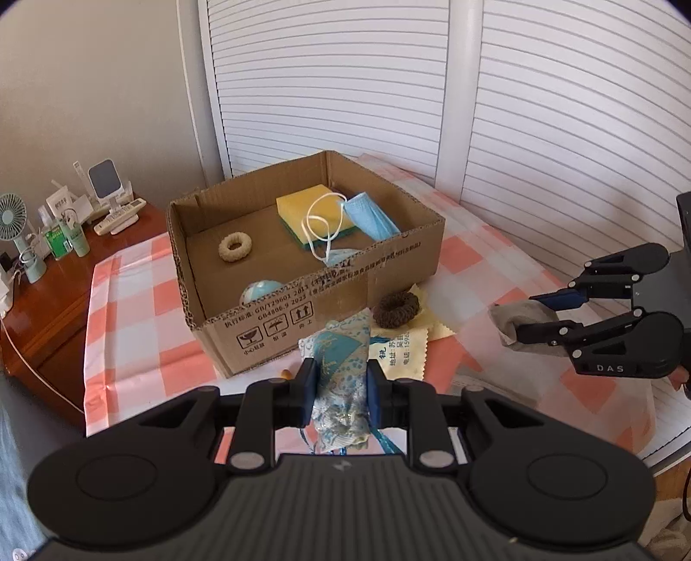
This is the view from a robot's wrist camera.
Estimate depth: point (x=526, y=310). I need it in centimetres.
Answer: 23.7
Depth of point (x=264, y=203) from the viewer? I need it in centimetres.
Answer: 45.3
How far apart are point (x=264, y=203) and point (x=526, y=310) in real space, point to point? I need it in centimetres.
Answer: 37.3
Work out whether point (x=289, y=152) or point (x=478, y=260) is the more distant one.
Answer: point (x=289, y=152)
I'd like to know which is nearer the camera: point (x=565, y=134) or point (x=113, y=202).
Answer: point (x=565, y=134)
